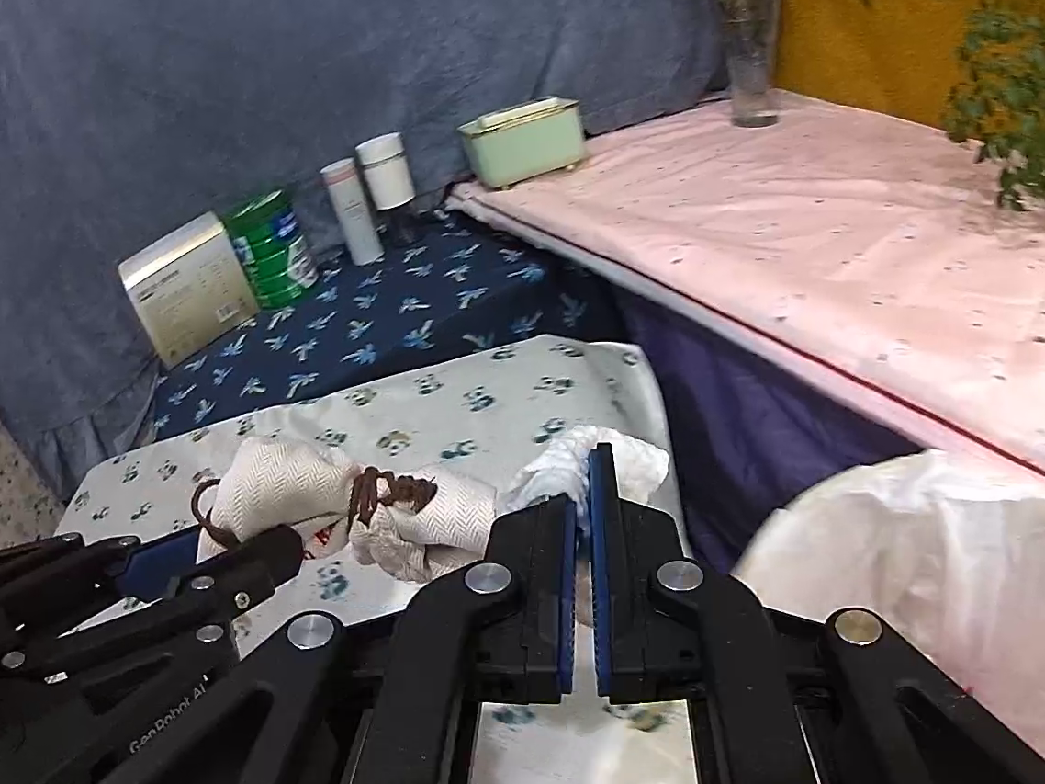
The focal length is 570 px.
1. The white plastic bag located at (971, 563) and the tissue box located at (526, 140): distance?
1. 8 in 2. 33 in 3. 4 in 4. 16 in
2. 33 in
2. What is the longest measurement of the tissue box located at (526, 140)?
1. 13 in 2. 8 in 3. 20 in 4. 5 in
2. 8 in
3. Given the white plastic bag located at (971, 563) and the tissue box located at (526, 140), return the one farther from the camera.
1. the white plastic bag 2. the tissue box
2. the tissue box
